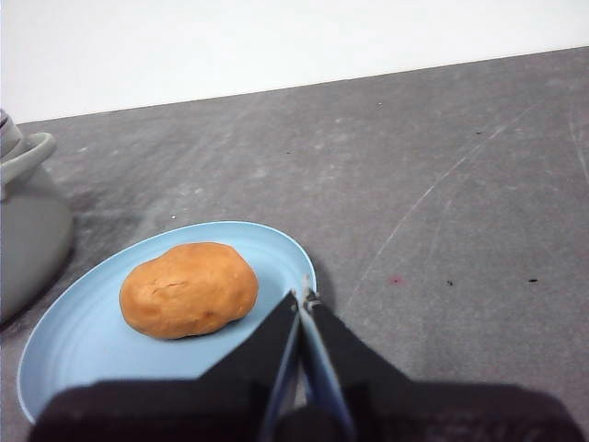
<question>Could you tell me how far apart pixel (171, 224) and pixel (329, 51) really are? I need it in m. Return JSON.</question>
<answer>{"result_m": 0.455}</answer>
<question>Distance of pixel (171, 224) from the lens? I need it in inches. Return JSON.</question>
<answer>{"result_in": 16.8}</answer>
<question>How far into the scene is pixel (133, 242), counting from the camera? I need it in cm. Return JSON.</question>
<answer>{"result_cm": 41.0}</answer>
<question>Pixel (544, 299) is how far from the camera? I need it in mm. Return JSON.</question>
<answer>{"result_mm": 262}</answer>
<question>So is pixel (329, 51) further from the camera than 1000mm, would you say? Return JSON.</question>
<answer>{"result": false}</answer>
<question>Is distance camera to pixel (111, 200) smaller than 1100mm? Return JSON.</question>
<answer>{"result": true}</answer>
